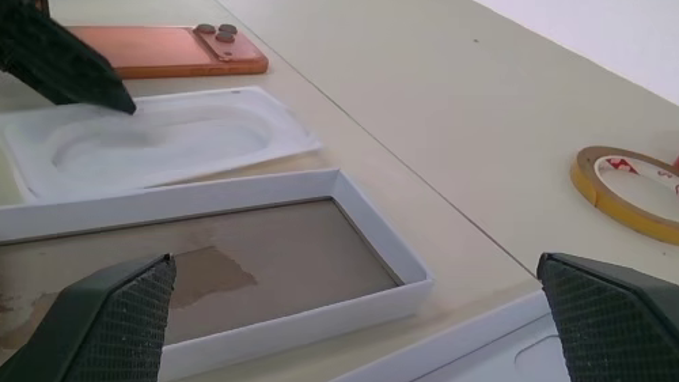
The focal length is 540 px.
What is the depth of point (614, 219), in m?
0.357
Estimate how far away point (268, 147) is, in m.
0.345
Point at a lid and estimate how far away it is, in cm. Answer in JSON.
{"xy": [68, 152], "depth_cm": 29.2}
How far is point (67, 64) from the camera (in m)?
0.296
